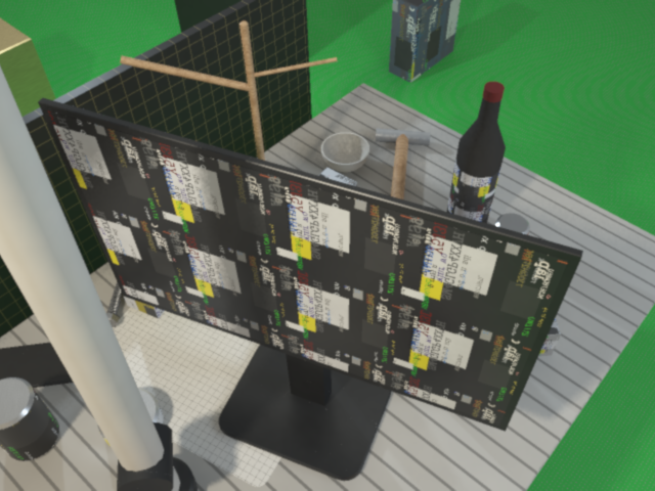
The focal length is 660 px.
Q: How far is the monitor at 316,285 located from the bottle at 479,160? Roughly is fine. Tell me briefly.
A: Straight line: 17 inches.
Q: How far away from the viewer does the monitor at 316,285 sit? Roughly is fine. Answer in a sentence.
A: The monitor at 316,285 sits about 28 inches away.
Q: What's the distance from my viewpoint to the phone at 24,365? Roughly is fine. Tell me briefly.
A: Roughly 40 inches from the viewpoint.
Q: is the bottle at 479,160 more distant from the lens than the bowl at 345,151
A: no
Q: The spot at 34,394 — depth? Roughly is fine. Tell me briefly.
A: Approximately 35 inches.
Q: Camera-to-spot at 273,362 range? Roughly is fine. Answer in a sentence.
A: That's 40 inches.
